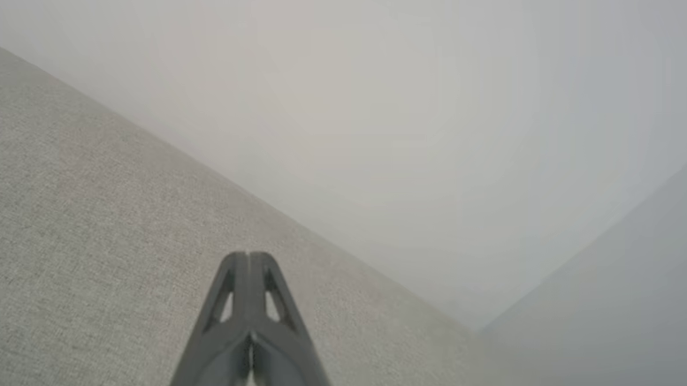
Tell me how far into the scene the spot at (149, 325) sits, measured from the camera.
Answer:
around 233 millimetres
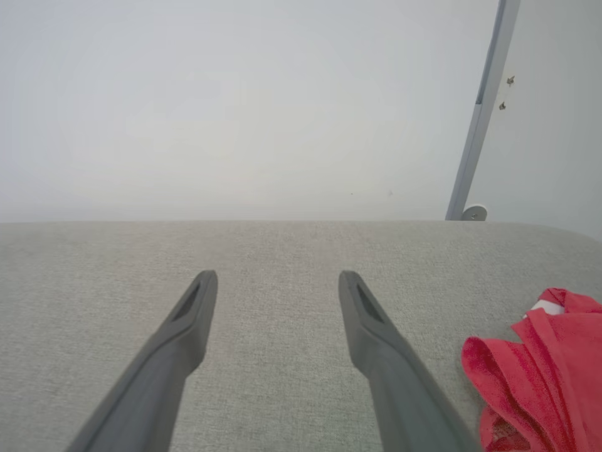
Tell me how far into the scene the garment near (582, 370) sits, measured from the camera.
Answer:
around 165 millimetres
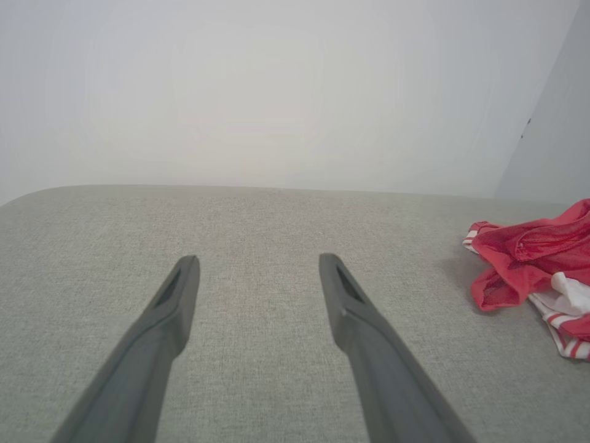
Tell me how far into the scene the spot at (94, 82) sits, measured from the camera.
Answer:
around 538 millimetres
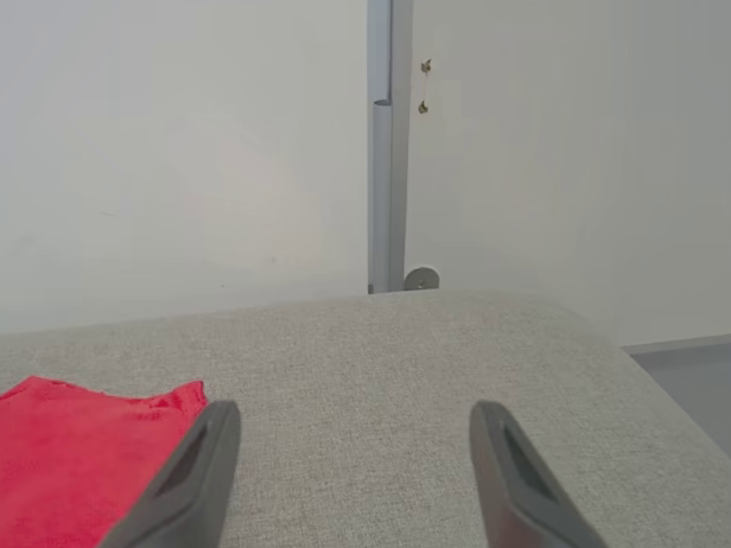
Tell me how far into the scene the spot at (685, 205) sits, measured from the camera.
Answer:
around 732 millimetres
